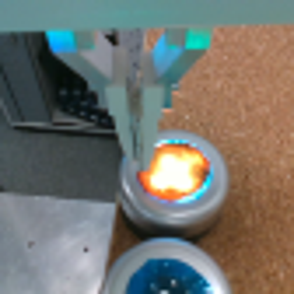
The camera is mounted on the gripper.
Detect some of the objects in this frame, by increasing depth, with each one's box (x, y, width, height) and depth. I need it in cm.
- round silver metal container: [102, 238, 129, 56], 18.5 cm
- round silver metal container: [119, 130, 109, 108], 20.9 cm
- silver metal plate: [0, 192, 116, 102], 66.5 cm
- dark gray metal device: [0, 32, 52, 94], 164.4 cm

